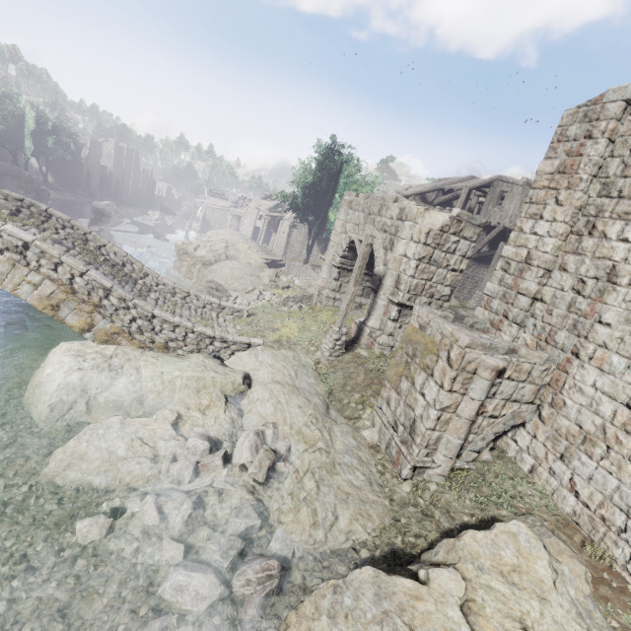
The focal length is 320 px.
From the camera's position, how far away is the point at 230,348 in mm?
12086

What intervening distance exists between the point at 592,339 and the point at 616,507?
10.3ft

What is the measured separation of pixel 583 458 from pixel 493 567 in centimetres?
400

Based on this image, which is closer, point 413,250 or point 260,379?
point 260,379

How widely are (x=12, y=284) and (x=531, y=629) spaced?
13.2 m

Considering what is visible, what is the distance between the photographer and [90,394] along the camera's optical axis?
8977 mm

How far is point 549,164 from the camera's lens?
771 cm

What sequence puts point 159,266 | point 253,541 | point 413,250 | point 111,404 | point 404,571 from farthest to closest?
point 159,266
point 413,250
point 111,404
point 253,541
point 404,571

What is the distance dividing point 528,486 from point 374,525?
3689 millimetres

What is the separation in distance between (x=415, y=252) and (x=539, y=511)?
8241 mm

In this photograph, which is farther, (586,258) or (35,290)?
(35,290)

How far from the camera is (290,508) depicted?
6.37m

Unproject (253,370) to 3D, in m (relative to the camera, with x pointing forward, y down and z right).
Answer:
(10.93, 1.90, -2.13)

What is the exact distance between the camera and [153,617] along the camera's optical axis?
476 cm

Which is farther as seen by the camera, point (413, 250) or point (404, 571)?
point (413, 250)

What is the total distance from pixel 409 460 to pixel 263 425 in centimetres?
389

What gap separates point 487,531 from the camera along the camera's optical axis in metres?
4.28

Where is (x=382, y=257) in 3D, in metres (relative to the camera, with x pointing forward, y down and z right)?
(13.30, -2.43, 2.81)

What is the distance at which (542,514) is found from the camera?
6.50 metres

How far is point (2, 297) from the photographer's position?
1462cm

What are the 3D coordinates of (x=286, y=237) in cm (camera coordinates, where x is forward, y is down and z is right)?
(4031, -1002, -372)

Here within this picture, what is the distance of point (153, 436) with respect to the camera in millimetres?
7723

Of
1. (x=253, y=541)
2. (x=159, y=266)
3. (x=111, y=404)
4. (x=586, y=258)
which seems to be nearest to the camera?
(x=253, y=541)
